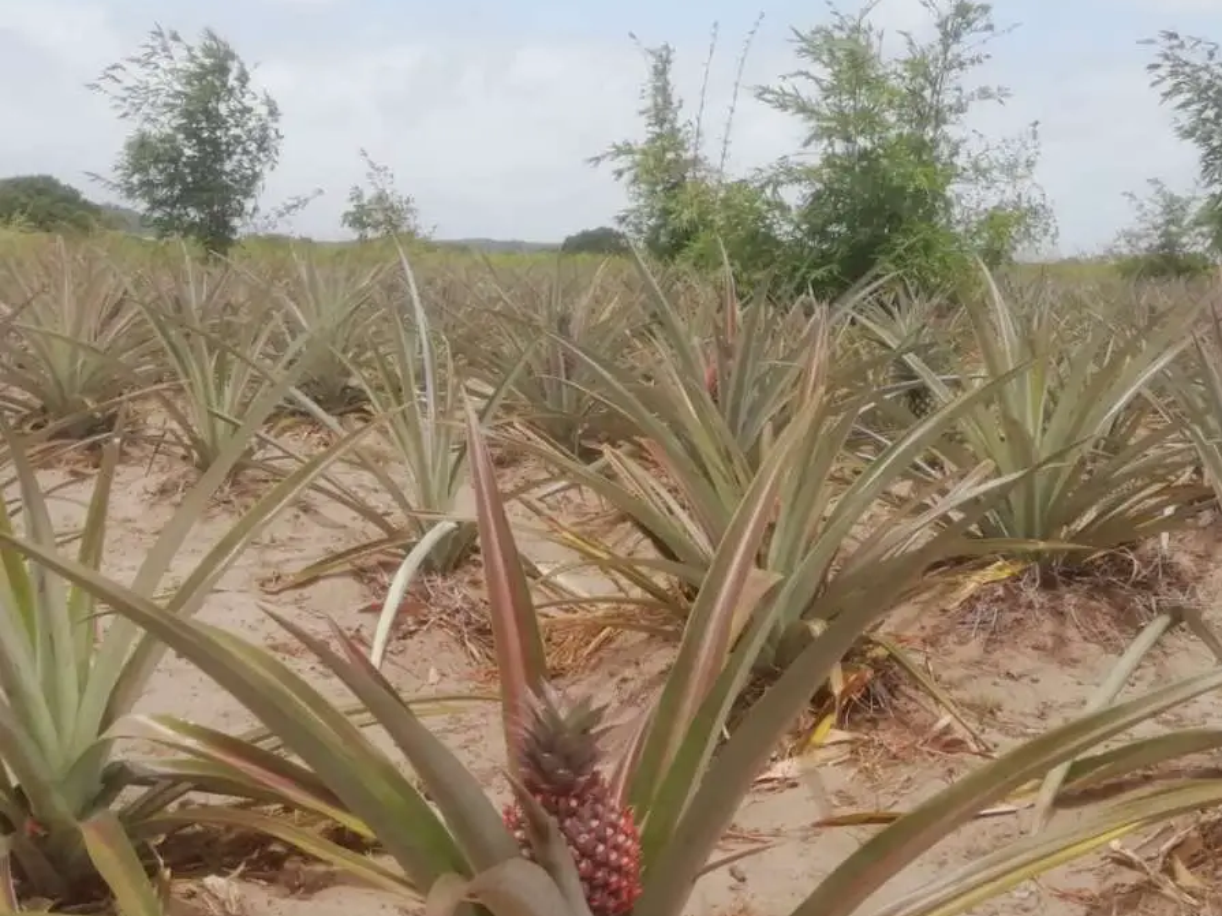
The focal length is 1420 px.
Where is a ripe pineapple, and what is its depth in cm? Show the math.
Position in the image: (578, 803)
Edges: (538, 694), (623, 915)
Size in pixels = sqrt((623 - 538)^2 + (915 - 694)^2) = 237 px
Physical size ≈ 16.4 cm
Depth = focal length * physical size / size in pixels = 1420 * 16.4 / 237 = 98.3 cm
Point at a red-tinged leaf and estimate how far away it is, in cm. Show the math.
Position in the image: (505, 594)
Edges: (469, 406), (516, 761)
Size in pixels = sqrt((516 - 469)^2 + (761 - 406)^2) = 358 px
Physical size ≈ 29.6 cm
Depth = focal length * physical size / size in pixels = 1420 * 29.6 / 358 = 117.4 cm
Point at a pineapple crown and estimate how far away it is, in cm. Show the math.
Position in the image: (560, 731)
Edges: (524, 695), (594, 766)
Size in pixels = sqrt((594 - 524)^2 + (766 - 695)^2) = 100 px
Physical size ≈ 6.6 cm
Depth = focal length * physical size / size in pixels = 1420 * 6.6 / 100 = 93.7 cm
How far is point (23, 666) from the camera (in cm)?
130.2
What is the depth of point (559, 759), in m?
0.954
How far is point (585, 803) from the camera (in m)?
0.985
